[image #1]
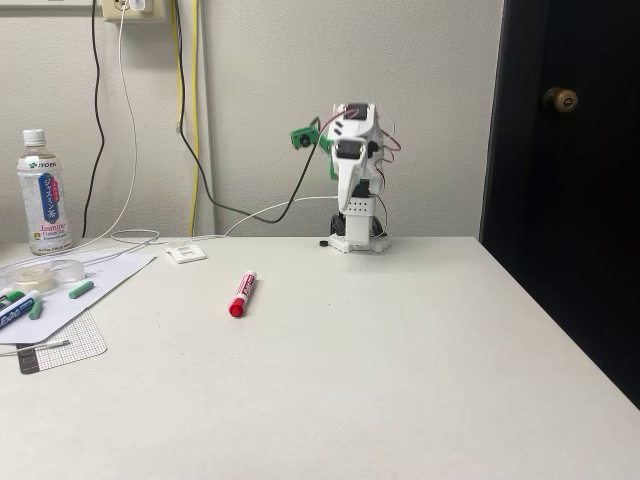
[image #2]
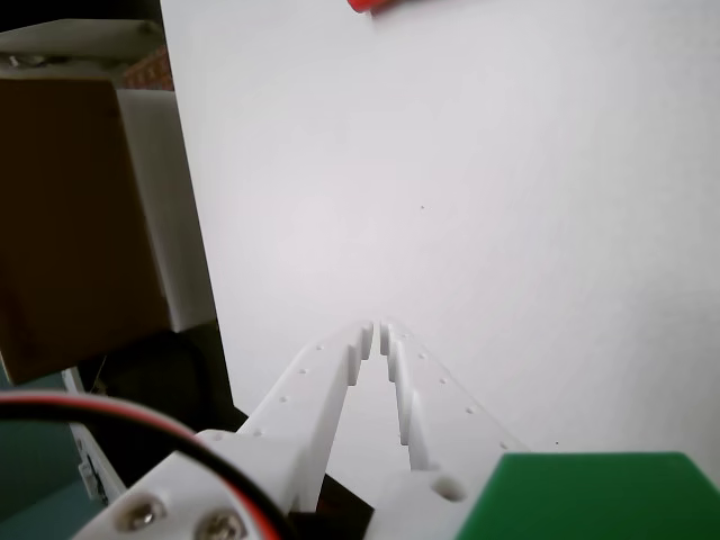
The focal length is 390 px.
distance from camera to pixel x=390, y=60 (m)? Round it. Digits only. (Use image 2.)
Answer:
0.24
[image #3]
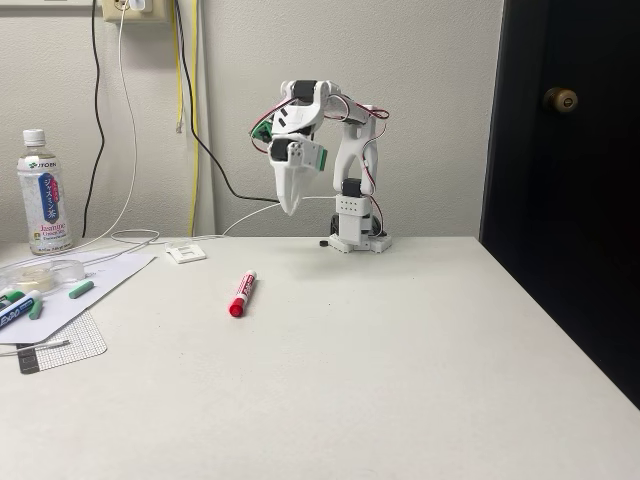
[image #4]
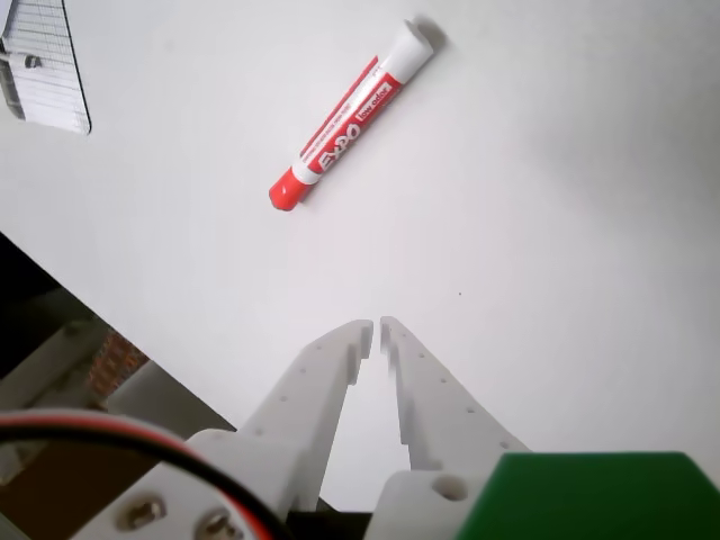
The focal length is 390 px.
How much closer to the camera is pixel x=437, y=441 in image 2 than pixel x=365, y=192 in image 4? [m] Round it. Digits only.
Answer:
0.13
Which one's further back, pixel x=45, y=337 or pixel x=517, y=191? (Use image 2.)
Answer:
pixel x=45, y=337
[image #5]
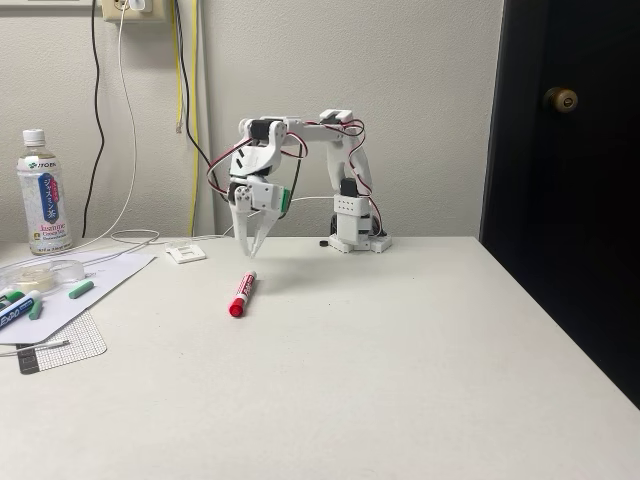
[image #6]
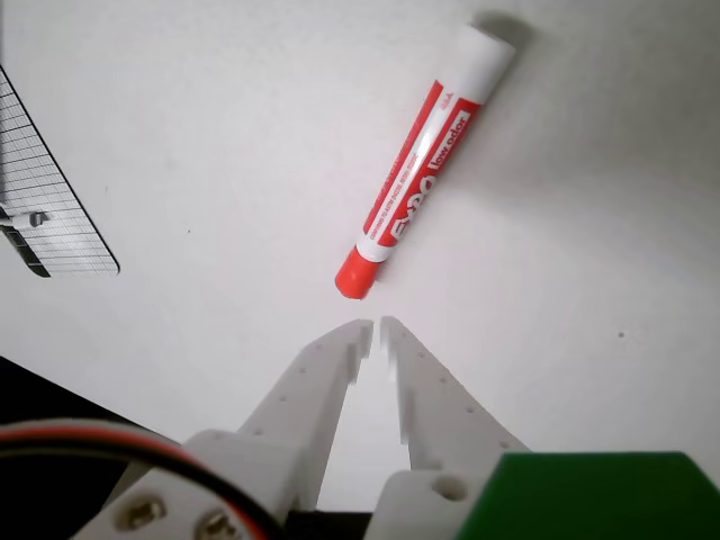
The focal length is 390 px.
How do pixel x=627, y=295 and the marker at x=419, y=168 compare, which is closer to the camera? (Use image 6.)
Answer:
marker at x=419, y=168
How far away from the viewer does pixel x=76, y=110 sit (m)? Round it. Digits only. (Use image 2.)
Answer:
0.65
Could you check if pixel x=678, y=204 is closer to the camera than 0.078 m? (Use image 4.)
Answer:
No.
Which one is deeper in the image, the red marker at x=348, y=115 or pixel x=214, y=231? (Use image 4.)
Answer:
pixel x=214, y=231
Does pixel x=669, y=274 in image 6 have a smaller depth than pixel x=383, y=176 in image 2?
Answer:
Yes.
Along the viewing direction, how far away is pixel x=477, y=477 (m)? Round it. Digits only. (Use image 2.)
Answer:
0.07
